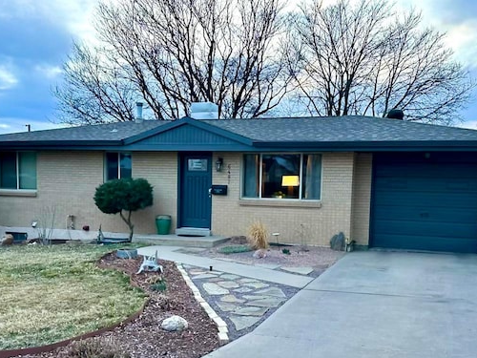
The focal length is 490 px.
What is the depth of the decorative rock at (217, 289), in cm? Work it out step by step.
Endpoints: (203, 289), (228, 290)
Actual size ≈ 35.6 cm
Apparent size = sqrt((228 - 203)^2 + (290 - 289)^2) = 25 px
Depth = focal length * actual size / apparent size = 490 * 35.6 / 25 = 697.8 cm
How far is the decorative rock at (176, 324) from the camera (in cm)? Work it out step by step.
Endpoints: (160, 324), (188, 323)
Actual size ≈ 29.8 cm
Apparent size = sqrt((188 - 160)^2 + (324 - 323)^2) = 28 px
Depth = focal length * actual size / apparent size = 490 * 29.8 / 28 = 521.5 cm
